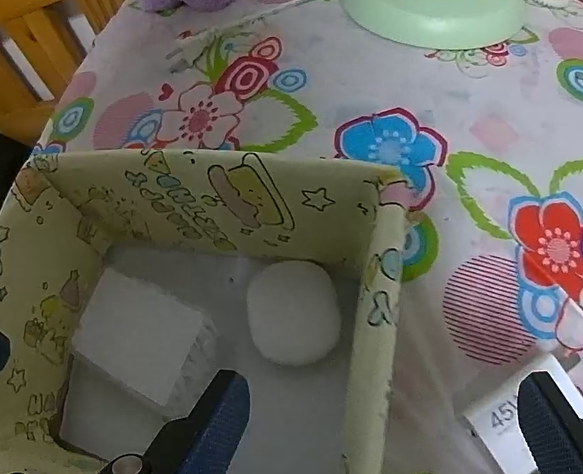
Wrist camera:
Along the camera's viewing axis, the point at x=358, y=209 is 7.1 inches out.
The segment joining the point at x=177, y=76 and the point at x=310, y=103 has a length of 5.1 inches.
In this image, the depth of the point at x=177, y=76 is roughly 13.8 inches.
